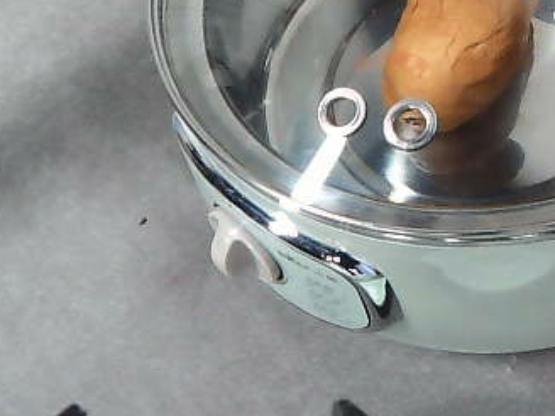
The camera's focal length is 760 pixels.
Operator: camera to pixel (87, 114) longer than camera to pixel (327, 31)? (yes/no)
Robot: yes
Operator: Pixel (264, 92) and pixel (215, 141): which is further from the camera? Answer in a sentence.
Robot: I'd go with pixel (264, 92).
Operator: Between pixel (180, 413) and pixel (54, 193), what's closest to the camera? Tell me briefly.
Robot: Pixel (180, 413), by the look of it.
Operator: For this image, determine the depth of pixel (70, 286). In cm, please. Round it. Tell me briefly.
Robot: 42 cm or so.
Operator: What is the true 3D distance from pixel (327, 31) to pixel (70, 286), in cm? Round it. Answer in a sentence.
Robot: My estimate is 19 cm.
